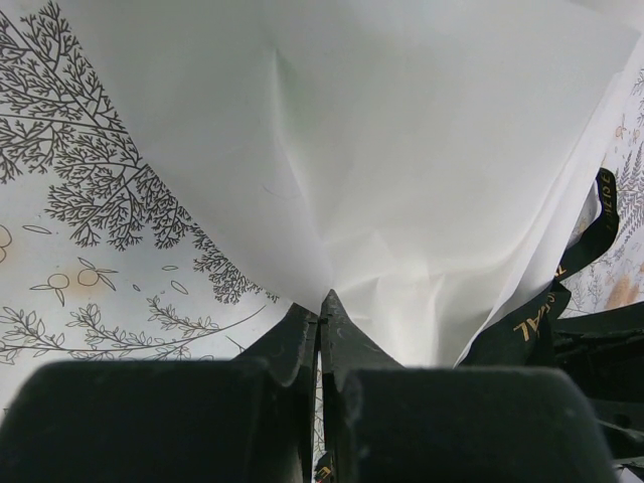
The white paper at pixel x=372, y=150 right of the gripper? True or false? true
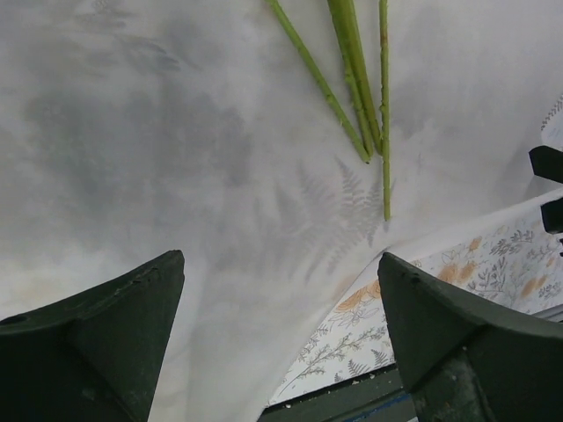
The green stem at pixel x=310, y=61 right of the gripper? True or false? true
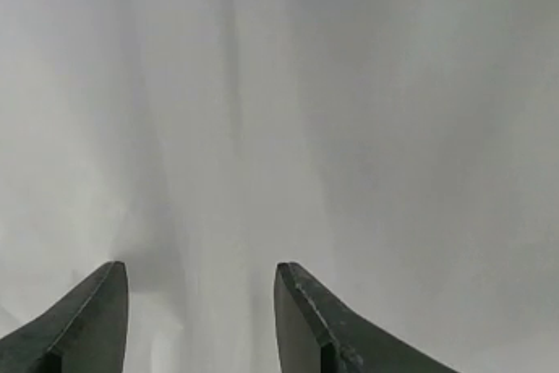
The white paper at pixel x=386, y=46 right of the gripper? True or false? true
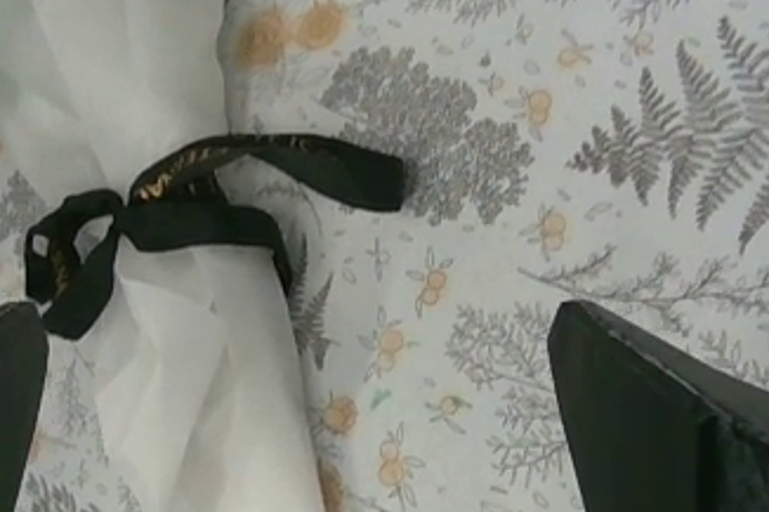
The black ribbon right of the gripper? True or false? false
